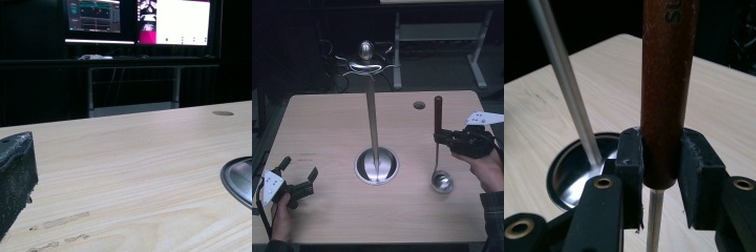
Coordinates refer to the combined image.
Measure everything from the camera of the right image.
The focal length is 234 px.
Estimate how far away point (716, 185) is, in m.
0.07
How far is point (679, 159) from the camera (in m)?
0.10
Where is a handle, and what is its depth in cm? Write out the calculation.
Pixel: (667, 80)
Opposite edges: (641, 93), (686, 95)
Apparent span = sqrt((686 - 641)**2 + (95 - 93)**2) = 45 px
Physical span ~ 1.6 cm
Depth = focal length * physical span / apparent span = 234 * 1.6 / 45 = 8.3 cm
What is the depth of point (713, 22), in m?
1.34
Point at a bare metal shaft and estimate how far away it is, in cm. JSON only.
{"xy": [654, 220], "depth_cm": 12.5}
